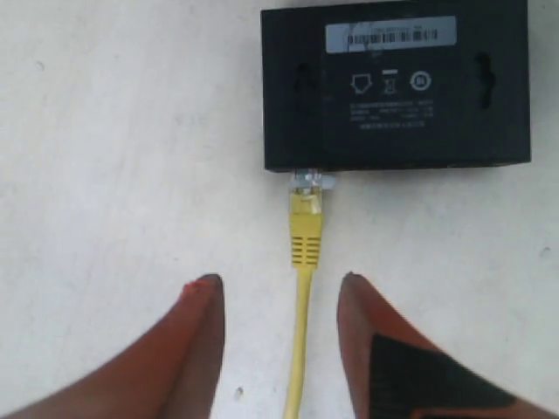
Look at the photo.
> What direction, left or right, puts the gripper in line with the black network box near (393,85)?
right
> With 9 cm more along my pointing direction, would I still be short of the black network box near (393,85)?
No
